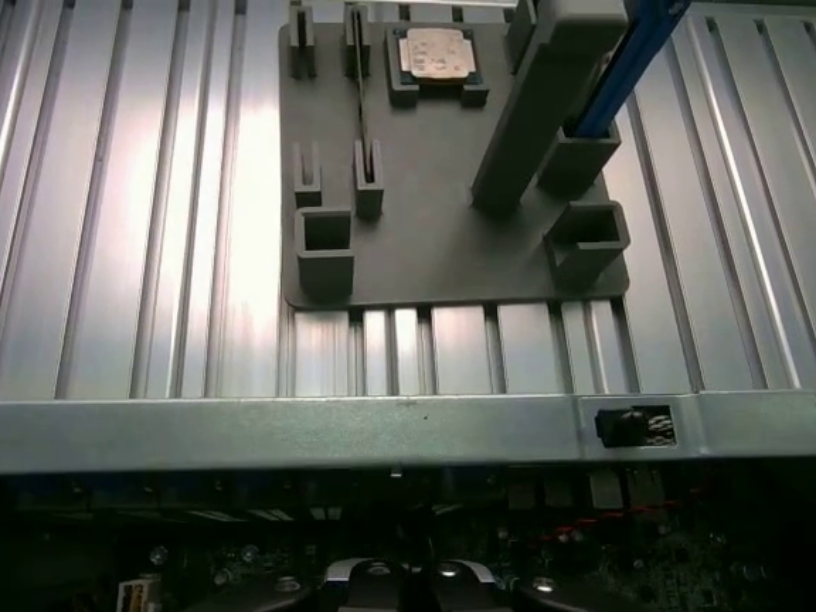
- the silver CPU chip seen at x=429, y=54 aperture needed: 0.049 metres.
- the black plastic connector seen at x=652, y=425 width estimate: 0.010 metres.
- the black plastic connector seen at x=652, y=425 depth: 0.138 metres.
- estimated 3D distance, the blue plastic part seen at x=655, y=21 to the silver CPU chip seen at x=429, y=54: 0.155 metres.
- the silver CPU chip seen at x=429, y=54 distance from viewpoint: 0.372 metres.
